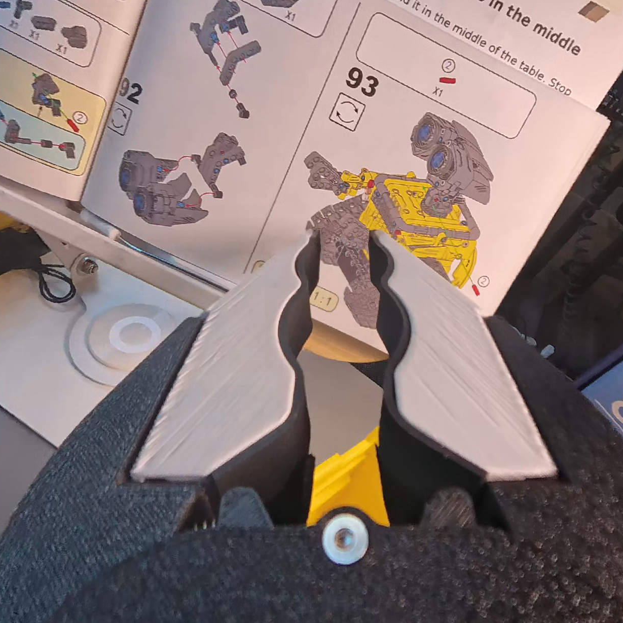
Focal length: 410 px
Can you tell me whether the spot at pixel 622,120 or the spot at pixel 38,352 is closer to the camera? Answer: the spot at pixel 38,352
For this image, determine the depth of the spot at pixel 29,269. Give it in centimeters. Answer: approximately 35.2 cm
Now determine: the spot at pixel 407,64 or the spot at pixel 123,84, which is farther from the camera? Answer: the spot at pixel 123,84
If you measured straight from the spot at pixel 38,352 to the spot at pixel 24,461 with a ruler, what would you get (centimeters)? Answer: approximately 7.5 cm
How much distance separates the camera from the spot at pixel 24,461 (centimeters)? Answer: approximately 27.3 cm
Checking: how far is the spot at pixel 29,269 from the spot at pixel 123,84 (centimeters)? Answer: approximately 24.3 cm
